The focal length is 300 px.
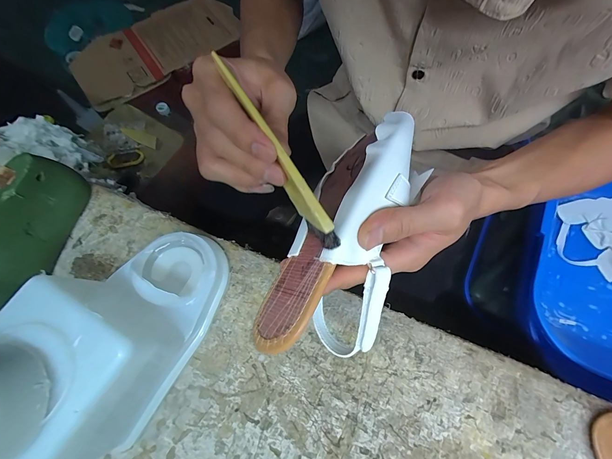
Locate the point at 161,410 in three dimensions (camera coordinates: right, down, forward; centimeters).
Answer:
(-14.0, 17.6, 29.6)

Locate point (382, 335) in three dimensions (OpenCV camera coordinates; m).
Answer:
(0.081, 0.111, 0.310)

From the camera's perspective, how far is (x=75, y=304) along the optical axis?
0.224 m

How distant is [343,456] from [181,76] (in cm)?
93.1

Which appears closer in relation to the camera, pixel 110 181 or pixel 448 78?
pixel 448 78

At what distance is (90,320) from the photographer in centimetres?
21.6

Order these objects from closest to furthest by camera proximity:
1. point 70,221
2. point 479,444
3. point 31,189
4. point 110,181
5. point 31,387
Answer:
point 31,387, point 479,444, point 31,189, point 70,221, point 110,181

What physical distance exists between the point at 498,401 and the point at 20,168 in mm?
519

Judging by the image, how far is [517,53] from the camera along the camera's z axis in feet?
0.869

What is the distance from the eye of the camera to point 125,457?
0.940ft

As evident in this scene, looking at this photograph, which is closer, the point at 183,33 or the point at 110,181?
the point at 110,181

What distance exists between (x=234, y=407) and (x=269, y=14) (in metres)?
0.414

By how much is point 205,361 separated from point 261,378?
0.060 m

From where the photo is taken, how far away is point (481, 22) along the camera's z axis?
25.0 centimetres

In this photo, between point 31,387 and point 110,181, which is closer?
point 31,387

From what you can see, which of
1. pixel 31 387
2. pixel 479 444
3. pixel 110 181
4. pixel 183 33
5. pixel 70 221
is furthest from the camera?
pixel 183 33

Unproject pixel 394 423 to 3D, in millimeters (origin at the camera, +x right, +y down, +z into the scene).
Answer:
(86, 188, 287)

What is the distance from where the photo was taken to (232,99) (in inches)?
6.90

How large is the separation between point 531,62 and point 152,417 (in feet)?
1.583

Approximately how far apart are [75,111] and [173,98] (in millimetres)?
452

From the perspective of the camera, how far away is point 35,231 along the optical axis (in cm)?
31.7

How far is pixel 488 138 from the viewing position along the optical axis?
1.126 ft

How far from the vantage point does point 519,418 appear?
0.282 m
